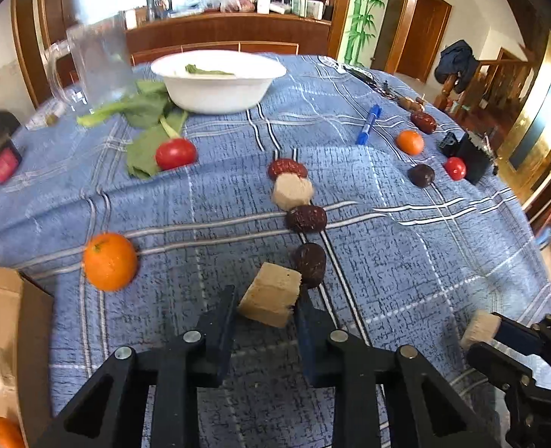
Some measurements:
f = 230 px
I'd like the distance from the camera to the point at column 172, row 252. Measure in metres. 0.135 m
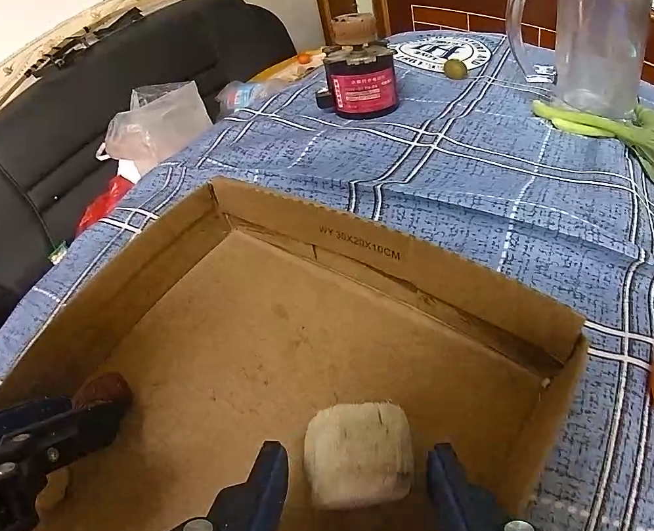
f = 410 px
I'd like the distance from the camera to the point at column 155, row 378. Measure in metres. 0.176 m
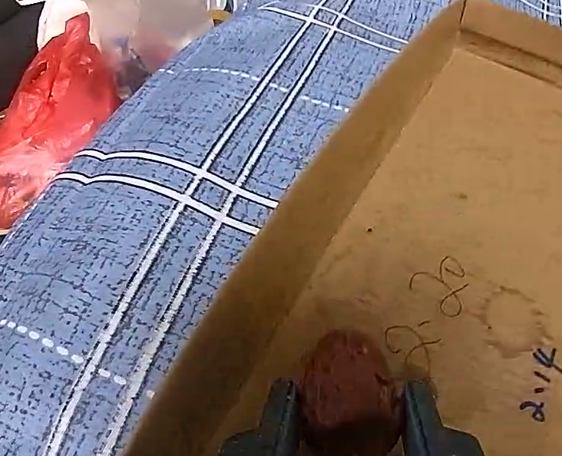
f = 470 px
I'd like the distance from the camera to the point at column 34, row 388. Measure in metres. 0.126 m
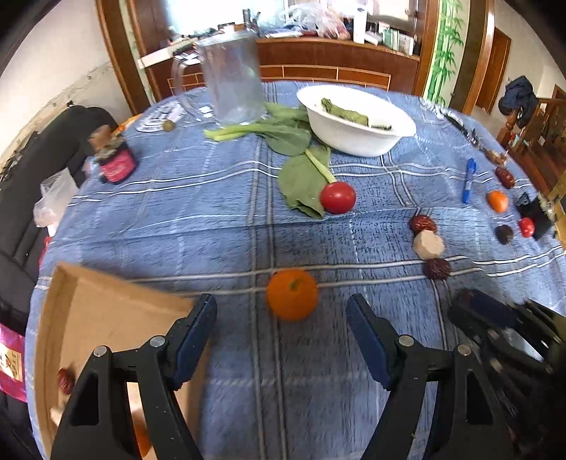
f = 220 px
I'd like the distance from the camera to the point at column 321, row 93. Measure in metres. 0.249 m
